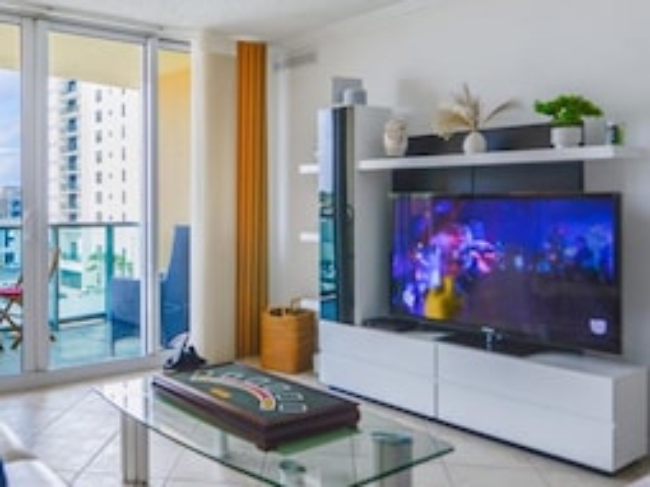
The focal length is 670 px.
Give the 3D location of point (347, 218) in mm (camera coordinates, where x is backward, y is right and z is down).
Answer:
(-3932, 95, -156)

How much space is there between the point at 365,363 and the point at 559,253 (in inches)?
46.5

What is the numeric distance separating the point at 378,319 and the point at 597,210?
1.32 meters

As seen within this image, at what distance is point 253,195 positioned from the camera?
4865 mm

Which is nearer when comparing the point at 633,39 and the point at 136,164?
the point at 633,39

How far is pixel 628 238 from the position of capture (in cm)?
341

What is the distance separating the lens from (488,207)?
137 inches

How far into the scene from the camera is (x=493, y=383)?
3344 millimetres

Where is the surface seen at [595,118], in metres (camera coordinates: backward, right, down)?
(-3.31, 1.19, -0.58)

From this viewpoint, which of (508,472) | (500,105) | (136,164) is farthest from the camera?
(136,164)

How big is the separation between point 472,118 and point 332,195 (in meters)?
0.86

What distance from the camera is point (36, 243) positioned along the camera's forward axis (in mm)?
3862

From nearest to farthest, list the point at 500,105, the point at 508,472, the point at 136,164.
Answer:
the point at 508,472 < the point at 500,105 < the point at 136,164

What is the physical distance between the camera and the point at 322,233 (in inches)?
159

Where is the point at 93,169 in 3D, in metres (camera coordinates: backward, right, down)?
(-4.25, -1.57, -0.50)

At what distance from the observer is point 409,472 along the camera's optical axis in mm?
2260

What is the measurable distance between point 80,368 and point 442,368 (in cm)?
222

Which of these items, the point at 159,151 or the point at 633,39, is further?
the point at 159,151

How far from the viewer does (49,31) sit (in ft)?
12.8

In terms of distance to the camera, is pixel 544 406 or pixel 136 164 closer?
pixel 544 406

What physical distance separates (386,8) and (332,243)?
153 centimetres

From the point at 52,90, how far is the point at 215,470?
2.56m

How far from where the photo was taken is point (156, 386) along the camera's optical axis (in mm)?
2625
